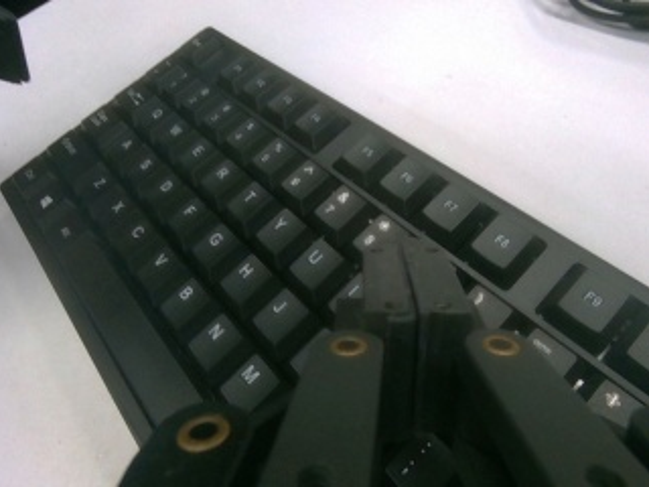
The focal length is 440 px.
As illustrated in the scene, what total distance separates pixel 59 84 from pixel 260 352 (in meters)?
0.241

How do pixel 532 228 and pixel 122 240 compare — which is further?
pixel 122 240

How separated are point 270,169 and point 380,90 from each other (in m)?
0.075

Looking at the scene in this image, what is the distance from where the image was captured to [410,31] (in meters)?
0.221

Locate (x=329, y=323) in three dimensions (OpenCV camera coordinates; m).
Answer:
(0.002, 0.023, 0.130)

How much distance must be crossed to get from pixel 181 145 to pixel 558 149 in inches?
5.93

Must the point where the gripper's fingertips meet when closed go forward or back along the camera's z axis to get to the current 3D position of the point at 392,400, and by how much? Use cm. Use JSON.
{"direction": "back", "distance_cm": 3.6}

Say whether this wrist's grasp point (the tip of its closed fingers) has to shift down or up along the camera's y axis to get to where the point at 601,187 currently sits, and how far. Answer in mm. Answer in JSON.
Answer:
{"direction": "up", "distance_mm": 26}

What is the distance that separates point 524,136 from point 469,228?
64mm

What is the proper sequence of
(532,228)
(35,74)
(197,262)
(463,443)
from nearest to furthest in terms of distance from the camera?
(463,443) → (532,228) → (197,262) → (35,74)

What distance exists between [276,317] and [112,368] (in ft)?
0.193

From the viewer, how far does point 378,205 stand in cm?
14.6

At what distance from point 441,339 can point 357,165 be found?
0.091 m

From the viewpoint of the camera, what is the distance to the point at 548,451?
4.6 centimetres

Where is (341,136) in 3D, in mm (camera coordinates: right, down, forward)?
(7, -40, 166)

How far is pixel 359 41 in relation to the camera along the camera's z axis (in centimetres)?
22.7

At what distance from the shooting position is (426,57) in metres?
0.207

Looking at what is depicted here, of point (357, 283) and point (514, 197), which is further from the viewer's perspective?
point (514, 197)

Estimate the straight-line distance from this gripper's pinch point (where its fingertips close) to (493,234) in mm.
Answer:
35

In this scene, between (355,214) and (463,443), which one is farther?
(355,214)

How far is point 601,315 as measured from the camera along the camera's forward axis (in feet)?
0.345

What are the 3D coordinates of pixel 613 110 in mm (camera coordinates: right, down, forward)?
(113, -52, 163)

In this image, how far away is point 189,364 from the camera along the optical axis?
141 mm

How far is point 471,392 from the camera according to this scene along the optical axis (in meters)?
0.063

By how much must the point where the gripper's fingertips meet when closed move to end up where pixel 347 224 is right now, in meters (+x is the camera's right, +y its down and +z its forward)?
(-0.010, -0.013, 0.031)

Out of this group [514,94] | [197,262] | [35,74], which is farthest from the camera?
[35,74]

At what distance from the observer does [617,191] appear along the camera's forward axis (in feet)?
0.477
